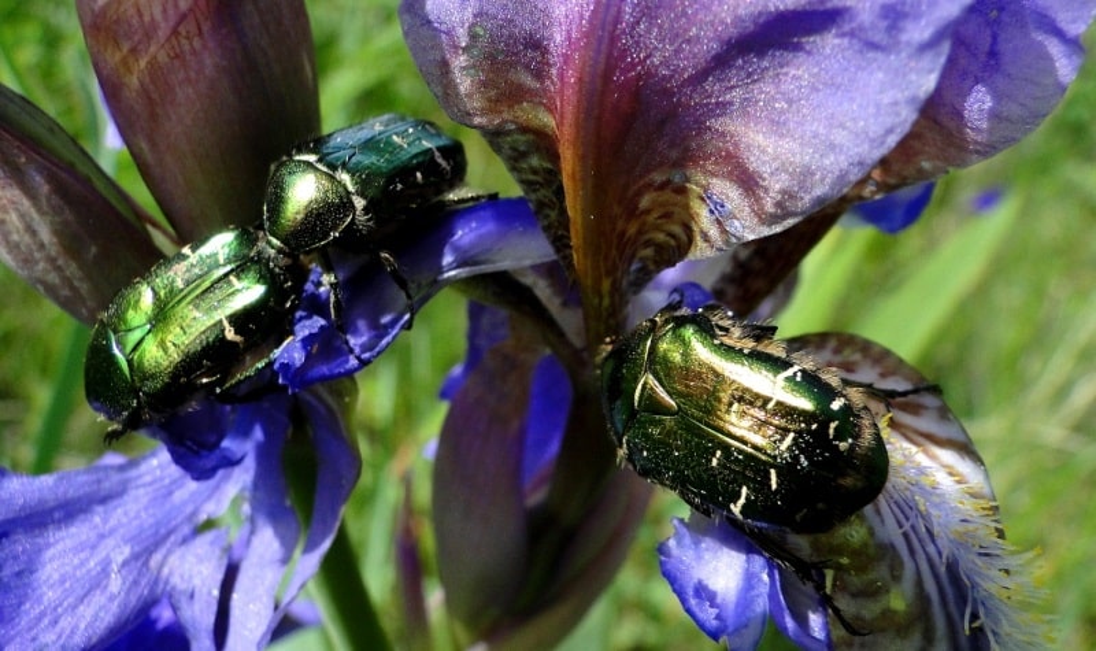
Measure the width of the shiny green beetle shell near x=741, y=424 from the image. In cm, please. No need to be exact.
1 cm.
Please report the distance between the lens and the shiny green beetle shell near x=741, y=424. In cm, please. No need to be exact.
10 cm.
